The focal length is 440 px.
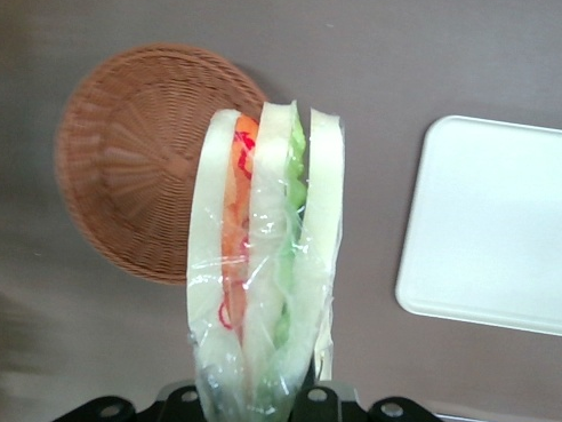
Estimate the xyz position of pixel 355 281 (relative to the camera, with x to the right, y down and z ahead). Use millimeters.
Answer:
(103, 98, 606)

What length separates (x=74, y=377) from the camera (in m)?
0.70

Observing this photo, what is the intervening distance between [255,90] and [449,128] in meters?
0.24

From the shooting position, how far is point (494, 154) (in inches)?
21.47

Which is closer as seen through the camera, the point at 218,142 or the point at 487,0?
the point at 218,142

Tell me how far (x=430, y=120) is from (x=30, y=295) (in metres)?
0.62

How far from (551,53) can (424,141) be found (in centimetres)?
17.8

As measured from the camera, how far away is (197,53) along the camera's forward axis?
1.691 ft

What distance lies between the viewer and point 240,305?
5.17 inches

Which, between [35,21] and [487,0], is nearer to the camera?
[487,0]

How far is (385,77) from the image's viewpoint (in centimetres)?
54.6

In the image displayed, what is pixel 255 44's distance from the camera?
0.56 m

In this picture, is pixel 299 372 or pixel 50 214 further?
pixel 50 214

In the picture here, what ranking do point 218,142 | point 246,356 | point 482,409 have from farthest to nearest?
point 482,409
point 218,142
point 246,356

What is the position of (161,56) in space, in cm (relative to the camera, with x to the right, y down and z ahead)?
(-13.9, -18.0, 52.6)

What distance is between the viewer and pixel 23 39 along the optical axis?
594 millimetres

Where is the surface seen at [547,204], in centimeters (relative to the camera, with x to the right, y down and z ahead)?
(34.1, -0.9, 54.9)

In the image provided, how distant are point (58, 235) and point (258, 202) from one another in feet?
1.95

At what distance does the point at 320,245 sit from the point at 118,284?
0.58 m

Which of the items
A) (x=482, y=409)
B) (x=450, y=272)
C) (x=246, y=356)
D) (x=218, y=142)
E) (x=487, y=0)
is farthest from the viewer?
(x=482, y=409)

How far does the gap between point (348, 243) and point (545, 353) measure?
1.034 ft

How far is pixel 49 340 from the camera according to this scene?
2.256ft

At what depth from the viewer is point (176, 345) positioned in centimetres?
66.2
